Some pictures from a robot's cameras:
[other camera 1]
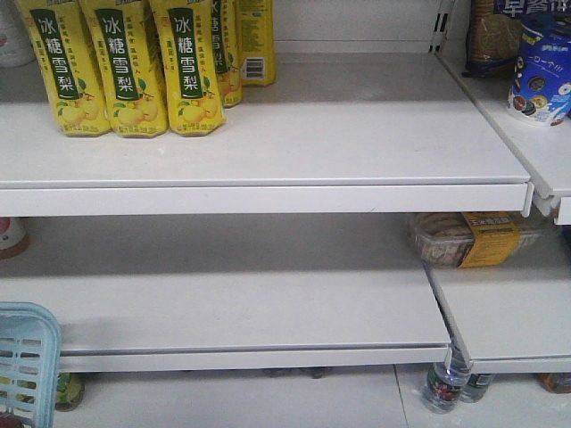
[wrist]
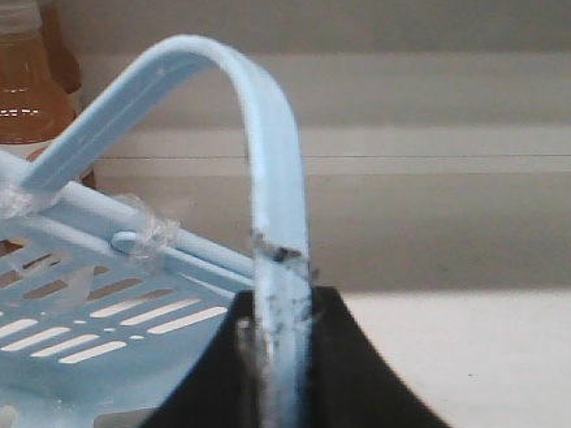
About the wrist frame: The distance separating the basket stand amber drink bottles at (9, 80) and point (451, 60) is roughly 39.3 cm.
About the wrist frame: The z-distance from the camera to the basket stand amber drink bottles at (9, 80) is 39.3 cm.
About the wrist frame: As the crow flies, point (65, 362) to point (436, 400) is 19.9 cm.
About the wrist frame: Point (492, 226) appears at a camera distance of 54.1 cm.
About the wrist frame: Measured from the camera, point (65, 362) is 31.6 cm away.
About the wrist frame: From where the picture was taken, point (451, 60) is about 60.0 cm away.
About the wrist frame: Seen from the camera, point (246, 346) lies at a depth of 10.1 cm.
